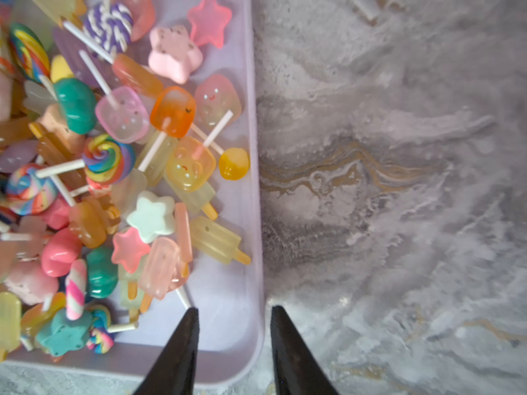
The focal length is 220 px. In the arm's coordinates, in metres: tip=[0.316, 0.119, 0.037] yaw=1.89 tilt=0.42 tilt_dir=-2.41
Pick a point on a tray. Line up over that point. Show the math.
Tray: pixel (224, 288)
Going straight down, the gripper lands at: (241, 290)
Error right in the image ~ -0.009 m
Error up in the image ~ 0.000 m
Image right, in the arm's axes = (cos(yaw), sin(yaw)) = (cos(1.89), sin(1.89)) = (-0.314, 0.949)
Image up, in the arm's axes = (-sin(yaw), cos(yaw)) = (-0.949, -0.314)
Move = error right * image right + error up * image up = -0.009 * (-0.314, 0.949) + 0.000 * (-0.949, -0.314) = (0.003, -0.009) m
Target = tip + move = (0.316, 0.119) + (0.003, -0.009) = (0.319, 0.110) m
Length of the move = sqrt(0.003**2 + (-0.009)**2) = 0.009 m
Already lined up (within 0.02 m)? 0.009 < 0.02, so yes
